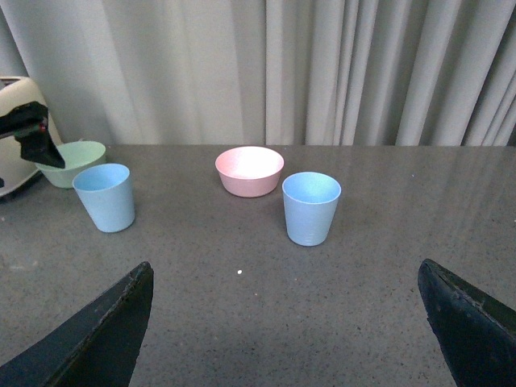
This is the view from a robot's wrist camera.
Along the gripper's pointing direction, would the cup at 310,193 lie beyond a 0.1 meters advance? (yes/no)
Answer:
Yes
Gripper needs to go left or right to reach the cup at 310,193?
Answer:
right
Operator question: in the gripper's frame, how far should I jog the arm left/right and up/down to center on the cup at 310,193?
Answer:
Right 0.066 meters / down 0.157 meters
